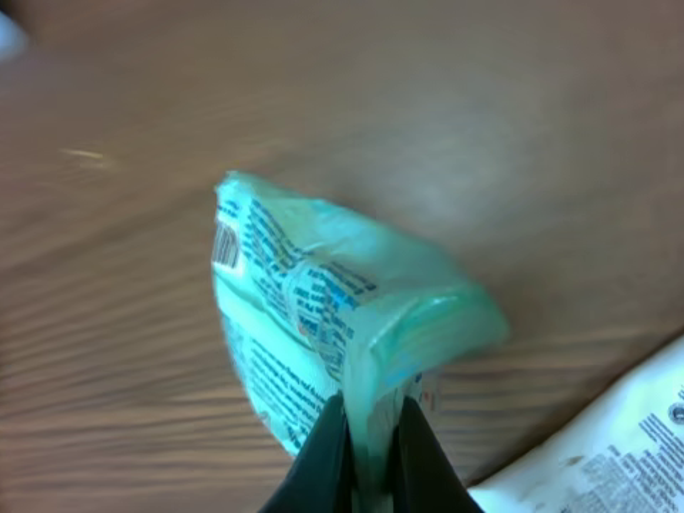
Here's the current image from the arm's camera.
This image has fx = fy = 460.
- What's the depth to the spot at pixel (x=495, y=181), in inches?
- Approximately 8.7 inches.
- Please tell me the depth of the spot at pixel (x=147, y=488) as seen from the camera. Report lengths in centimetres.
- Depth: 26.8 centimetres.
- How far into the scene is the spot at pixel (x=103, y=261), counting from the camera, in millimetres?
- 275 millimetres.
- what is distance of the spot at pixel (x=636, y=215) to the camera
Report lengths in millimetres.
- It's about 206 millimetres away.
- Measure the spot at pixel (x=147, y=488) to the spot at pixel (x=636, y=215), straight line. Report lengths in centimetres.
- Straight line: 29.6 centimetres.
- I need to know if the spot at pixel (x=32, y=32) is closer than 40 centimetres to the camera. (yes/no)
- Yes.
